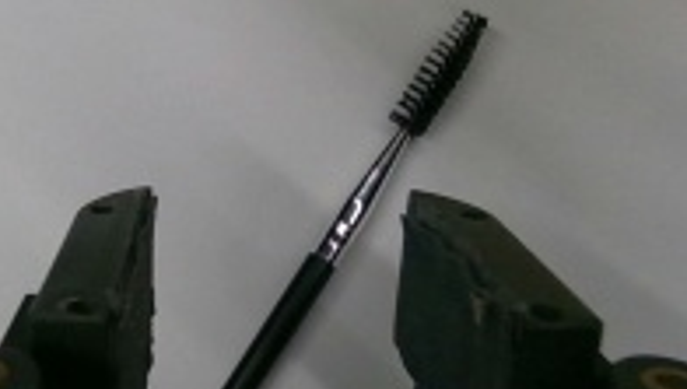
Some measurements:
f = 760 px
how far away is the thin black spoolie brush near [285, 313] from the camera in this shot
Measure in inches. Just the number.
5.6
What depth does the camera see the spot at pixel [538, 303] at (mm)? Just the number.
78
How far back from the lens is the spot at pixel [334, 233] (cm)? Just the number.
14.7
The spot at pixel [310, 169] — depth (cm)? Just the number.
15.1
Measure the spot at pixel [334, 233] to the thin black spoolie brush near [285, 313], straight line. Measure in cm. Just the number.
1.8
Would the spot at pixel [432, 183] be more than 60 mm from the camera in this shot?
yes
